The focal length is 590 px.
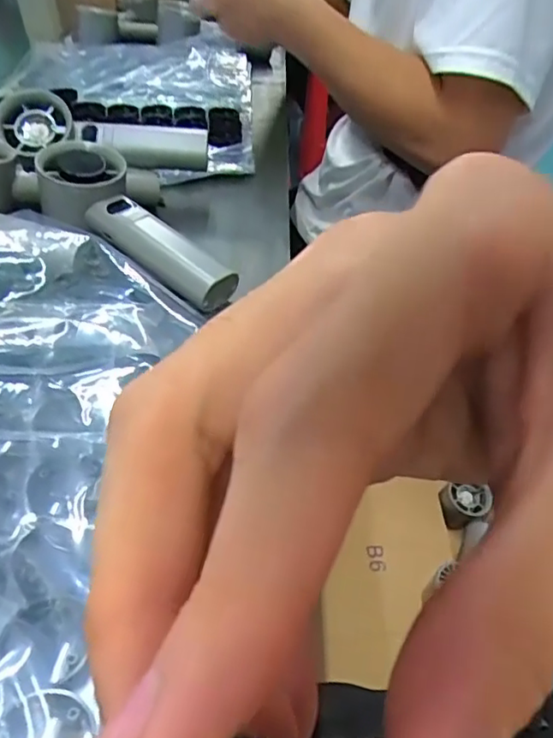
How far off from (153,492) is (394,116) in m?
0.561

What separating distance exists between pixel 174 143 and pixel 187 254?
156 millimetres

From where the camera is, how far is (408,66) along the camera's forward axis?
49.7cm

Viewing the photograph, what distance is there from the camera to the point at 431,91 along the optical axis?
0.506 meters

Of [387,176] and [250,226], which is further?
[387,176]

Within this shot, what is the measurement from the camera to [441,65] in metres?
0.520

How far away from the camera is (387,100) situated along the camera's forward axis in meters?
0.554

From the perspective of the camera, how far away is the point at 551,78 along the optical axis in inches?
21.82

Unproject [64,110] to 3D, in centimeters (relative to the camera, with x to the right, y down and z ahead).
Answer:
(-16.3, -19.8, 45.4)

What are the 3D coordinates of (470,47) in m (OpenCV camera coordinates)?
(0.163, -0.271, 0.499)

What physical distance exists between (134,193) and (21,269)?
0.558ft

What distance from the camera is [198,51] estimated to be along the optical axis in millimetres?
685

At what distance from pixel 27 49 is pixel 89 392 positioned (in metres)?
0.730

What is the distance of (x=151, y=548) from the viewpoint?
8.1cm

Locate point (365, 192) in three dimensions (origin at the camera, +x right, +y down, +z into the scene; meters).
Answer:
(0.109, -0.215, 0.721)

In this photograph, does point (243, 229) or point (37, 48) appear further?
point (37, 48)

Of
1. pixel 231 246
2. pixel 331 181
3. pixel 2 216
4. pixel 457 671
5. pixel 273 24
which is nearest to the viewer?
pixel 457 671

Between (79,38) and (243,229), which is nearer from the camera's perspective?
(243,229)

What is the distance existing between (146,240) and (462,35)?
311mm

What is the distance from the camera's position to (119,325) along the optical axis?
31.6 cm

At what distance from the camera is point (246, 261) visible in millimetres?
440

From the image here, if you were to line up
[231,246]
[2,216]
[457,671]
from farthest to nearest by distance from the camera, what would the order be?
1. [231,246]
2. [2,216]
3. [457,671]

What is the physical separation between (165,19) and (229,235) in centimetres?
50.7
